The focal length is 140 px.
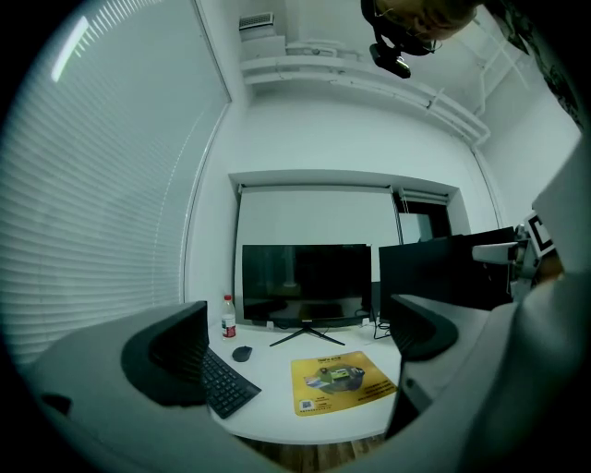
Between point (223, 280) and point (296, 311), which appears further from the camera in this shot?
point (223, 280)

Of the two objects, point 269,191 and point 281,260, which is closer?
point 281,260

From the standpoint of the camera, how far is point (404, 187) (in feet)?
3.456

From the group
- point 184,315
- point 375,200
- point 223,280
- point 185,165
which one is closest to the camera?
point 184,315

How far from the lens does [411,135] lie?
3.424 ft

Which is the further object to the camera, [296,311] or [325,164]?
[325,164]

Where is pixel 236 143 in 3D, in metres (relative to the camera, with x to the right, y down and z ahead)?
(-0.528, -0.767, 0.996)

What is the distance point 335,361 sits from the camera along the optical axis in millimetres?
402

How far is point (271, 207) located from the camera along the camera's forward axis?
103.0 centimetres

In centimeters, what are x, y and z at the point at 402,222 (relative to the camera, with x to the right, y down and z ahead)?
(102.5, -12.5, 121.6)

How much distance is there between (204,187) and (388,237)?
128.8 cm

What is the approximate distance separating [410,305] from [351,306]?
1.987 feet

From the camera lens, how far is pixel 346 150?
3.176 ft

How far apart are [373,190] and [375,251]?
1.656 feet

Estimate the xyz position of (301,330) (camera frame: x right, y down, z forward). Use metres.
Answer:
(0.009, 0.483, 0.624)

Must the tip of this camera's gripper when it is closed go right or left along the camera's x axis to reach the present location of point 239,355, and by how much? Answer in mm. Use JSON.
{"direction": "left", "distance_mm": 234}

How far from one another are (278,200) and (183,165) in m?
0.661

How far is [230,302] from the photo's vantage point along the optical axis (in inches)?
21.88

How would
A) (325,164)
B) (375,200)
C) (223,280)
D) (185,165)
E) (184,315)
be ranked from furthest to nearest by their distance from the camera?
1. (375,200)
2. (325,164)
3. (223,280)
4. (185,165)
5. (184,315)

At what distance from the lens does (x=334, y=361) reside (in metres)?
0.402

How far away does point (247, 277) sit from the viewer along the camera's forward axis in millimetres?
615

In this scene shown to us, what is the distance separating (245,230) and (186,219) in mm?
443

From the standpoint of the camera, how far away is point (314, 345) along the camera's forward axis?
52.1 cm

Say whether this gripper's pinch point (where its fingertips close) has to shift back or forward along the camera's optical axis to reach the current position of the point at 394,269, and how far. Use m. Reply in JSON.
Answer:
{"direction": "forward", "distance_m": 0.375}

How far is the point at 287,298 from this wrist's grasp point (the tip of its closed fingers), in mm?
548

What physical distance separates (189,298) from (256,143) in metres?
1.163

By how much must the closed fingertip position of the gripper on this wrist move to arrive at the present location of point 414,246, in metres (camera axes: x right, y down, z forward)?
(0.424, -0.010, 0.331)
